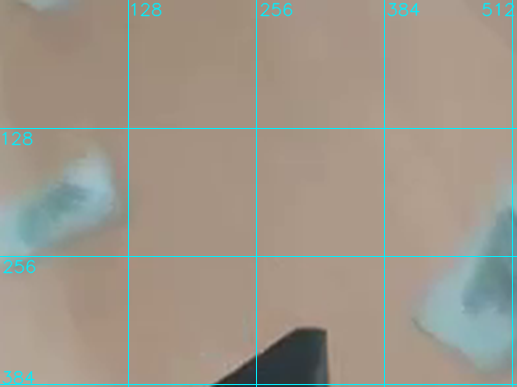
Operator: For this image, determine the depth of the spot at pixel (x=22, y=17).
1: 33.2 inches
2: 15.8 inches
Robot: 2: 15.8 inches
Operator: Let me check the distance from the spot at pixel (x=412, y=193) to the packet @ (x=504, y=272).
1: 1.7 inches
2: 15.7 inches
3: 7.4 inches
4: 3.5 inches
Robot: 1: 1.7 inches
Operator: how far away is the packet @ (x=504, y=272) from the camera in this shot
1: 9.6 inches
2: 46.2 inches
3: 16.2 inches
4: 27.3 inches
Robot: 1: 9.6 inches
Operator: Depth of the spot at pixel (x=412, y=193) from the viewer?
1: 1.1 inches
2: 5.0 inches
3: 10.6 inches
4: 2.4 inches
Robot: 3: 10.6 inches
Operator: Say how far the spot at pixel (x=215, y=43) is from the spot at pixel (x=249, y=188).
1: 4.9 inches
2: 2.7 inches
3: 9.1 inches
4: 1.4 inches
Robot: 2: 2.7 inches
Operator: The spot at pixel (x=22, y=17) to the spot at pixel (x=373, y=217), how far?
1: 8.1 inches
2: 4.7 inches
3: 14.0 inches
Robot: 1: 8.1 inches
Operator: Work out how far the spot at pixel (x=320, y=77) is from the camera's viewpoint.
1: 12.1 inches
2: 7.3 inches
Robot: 1: 12.1 inches
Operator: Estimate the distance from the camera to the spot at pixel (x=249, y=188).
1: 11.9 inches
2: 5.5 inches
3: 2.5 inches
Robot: 1: 11.9 inches
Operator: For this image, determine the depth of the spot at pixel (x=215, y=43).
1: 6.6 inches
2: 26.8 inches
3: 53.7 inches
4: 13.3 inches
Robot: 4: 13.3 inches
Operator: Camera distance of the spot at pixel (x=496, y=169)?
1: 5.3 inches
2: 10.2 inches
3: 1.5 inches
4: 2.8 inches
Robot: 2: 10.2 inches
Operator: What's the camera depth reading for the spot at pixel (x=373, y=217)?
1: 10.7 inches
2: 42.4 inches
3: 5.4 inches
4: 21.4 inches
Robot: 1: 10.7 inches
